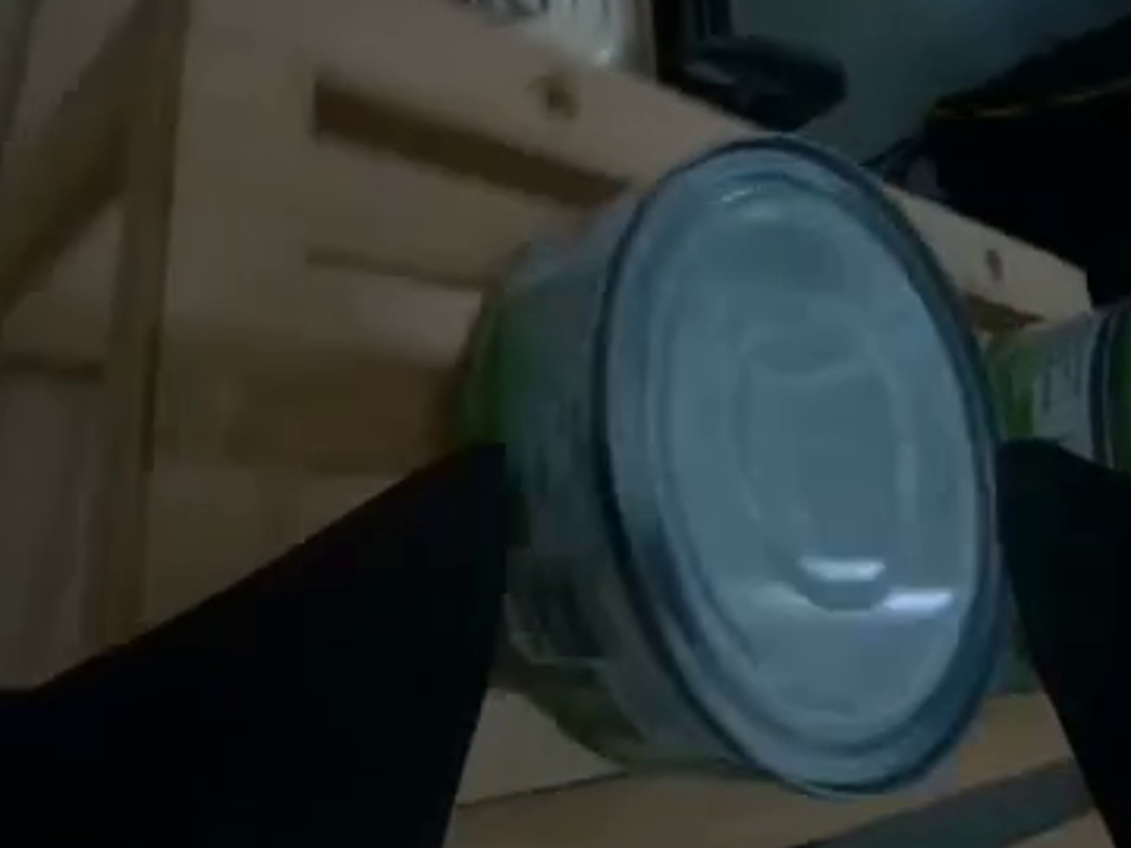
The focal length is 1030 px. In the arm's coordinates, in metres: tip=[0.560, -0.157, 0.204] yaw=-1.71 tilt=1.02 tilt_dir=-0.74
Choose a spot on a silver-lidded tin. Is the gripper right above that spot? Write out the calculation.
Silver-lidded tin: at (752, 494)
Spot straight below the gripper: (745, 488)
Gap right in the image ≈ 0.001 m
Gap up in the image ≈ -0.001 m
Image right, in the arm's axes = (cos(yaw), sin(yaw)) = (cos(-1.71), sin(-1.71)) = (-0.139, -0.990)
Image up, in the arm's axes = (-sin(yaw), cos(yaw)) = (0.990, -0.139)
Move = gap right * image right + gap up * image up = 0.001 * (-0.139, -0.990) + (-0.001) * (0.990, -0.139) = (-0.001, -0.001) m
Goal = tip + move = (0.560, -0.157) + (-0.001, -0.001) = (0.559, -0.158) m
Length of the move = sqrt((-0.001)^2 + (-0.001)^2) = 0.001 m
Lined up (within 0.02 m)? 0.001 < 0.02, so yes
